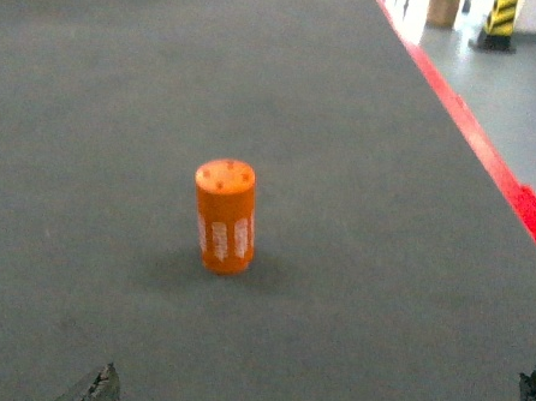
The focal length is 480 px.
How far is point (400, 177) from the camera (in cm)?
53.4
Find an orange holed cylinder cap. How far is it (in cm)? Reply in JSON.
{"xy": [224, 180], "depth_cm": 35.1}
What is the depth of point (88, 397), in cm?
8.7
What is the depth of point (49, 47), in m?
0.841
